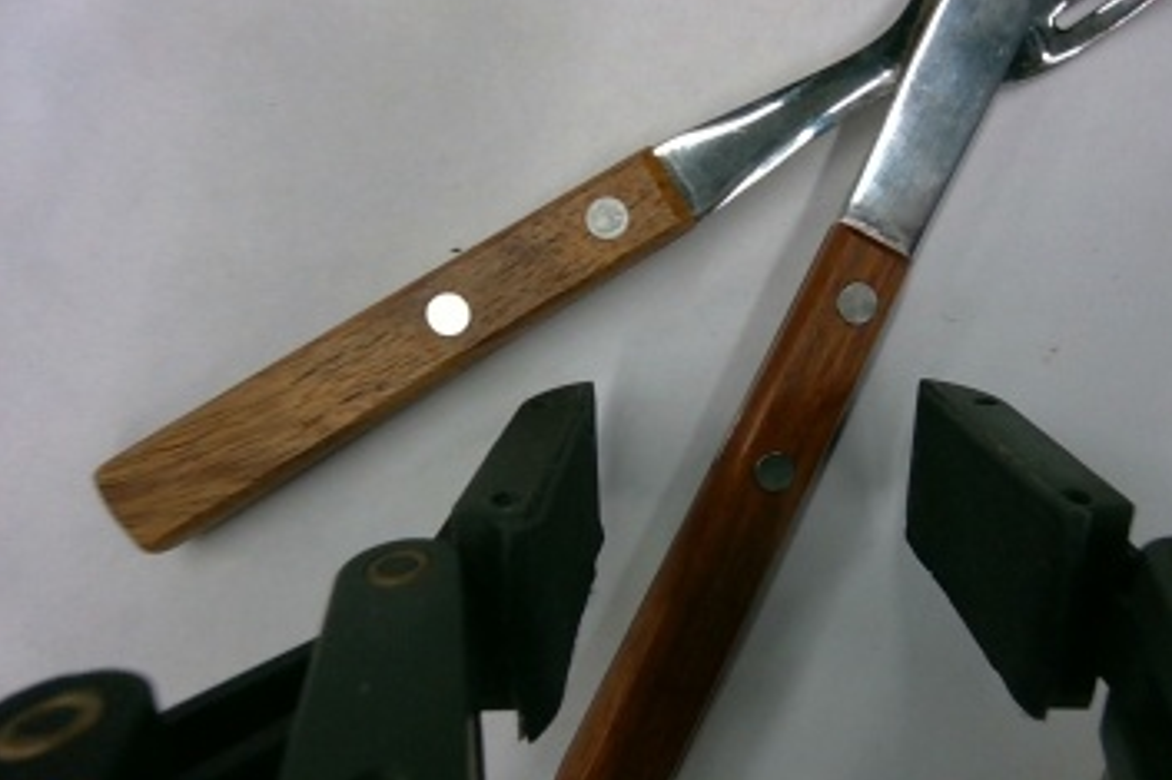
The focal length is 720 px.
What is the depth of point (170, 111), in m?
0.112
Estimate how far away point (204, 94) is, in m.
0.112
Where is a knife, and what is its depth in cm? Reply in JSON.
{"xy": [994, 21], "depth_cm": 10.4}
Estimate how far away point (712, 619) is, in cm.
10.6
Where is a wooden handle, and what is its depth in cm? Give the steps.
Location: (190, 476)
Edge pixels: (118, 517), (677, 189)
Apparent size = √((677 − 118)² + (517 − 189)²) = 648 px
Physical size ≈ 9.6 cm
Depth = focal length × physical size / apparent size = 720 × 9.6 / 648 = 10.7 cm
